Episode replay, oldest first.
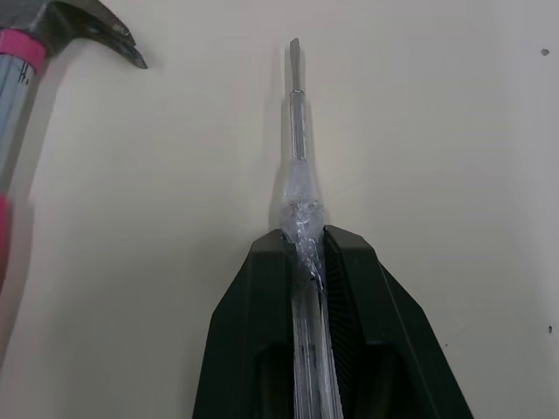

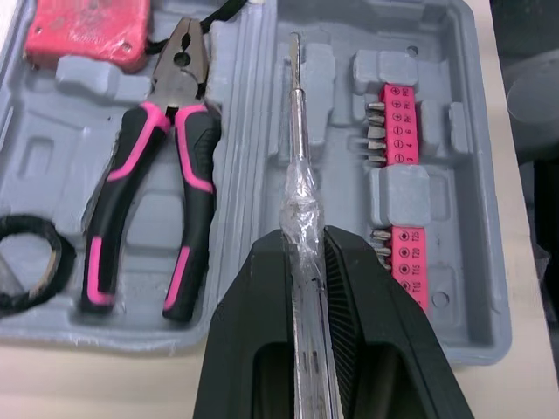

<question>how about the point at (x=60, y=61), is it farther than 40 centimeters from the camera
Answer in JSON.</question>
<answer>{"value": false}</answer>
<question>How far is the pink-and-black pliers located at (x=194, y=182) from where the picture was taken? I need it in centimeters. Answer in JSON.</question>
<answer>{"value_cm": 15.9}</answer>
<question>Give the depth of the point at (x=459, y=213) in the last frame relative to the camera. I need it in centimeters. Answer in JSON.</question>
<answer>{"value_cm": 17.4}</answer>
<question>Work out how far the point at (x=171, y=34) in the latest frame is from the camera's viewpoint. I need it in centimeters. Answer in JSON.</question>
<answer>{"value_cm": 18.3}</answer>
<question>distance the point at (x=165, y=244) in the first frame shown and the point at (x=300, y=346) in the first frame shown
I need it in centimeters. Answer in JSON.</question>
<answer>{"value_cm": 5.0}</answer>
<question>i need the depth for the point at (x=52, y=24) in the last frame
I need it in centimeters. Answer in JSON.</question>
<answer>{"value_cm": 17.7}</answer>
